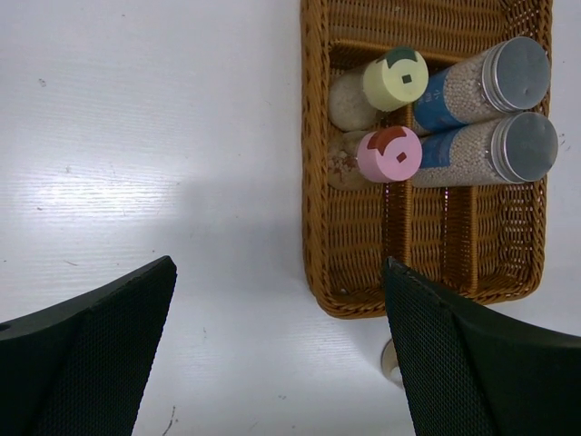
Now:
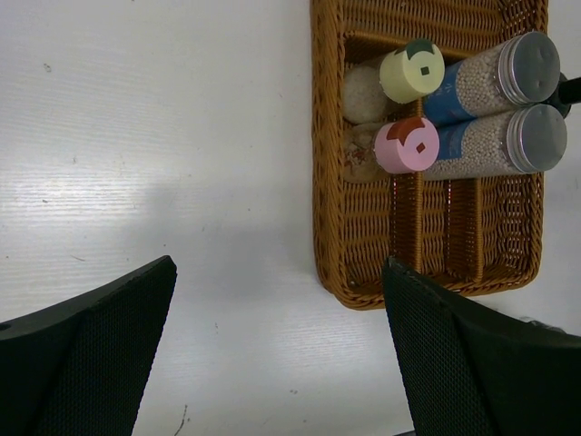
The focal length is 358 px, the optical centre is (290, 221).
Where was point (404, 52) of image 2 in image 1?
[384, 60]
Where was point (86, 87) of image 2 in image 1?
[79, 100]
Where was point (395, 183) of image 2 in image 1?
[387, 191]
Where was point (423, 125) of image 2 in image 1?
[404, 134]
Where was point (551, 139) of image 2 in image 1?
[539, 148]
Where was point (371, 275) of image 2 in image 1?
[362, 283]
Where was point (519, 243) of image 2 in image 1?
[521, 253]
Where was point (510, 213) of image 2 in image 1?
[512, 221]
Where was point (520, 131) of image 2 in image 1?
[504, 139]
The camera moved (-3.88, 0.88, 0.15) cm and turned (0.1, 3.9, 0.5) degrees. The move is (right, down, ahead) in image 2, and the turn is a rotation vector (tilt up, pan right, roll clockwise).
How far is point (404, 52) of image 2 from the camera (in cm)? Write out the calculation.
Same point in image 1: (384, 60)
Lens distortion: small
With the camera's turn undone = (384, 60) rotated by (-0.1, -3.9, -0.5) degrees = (357, 62)
Parallax in x = 357 - 404 = -47 px
Pixels from centre = 357 - 290 = 67 px
Depth = (focal length * move right - pixels from centre * move ahead) / parallax = (358 * (-3.88) - 67 * 0.15) / (-47) = (-1389.04 - 10.05) / (-47) = -1399.09 / (-47) = 29.8 cm
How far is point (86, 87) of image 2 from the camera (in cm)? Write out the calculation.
Same point in image 1: (79, 100)
Lens distortion: small
With the camera's turn undone = (79, 100) rotated by (-0.1, -3.9, -0.5) degrees = (44, 97)
Parallax in x = 44 - 86 = -42 px
Pixels from centre = 44 - 290 = -246 px
Depth = (focal length * move right - pixels from centre * move ahead) / parallax = (358 * (-3.88) - (-246) * 0.15) / (-42) = (-1389.04 - (-36.9)) / (-42) = -1352.14 / (-42) = 32.2 cm
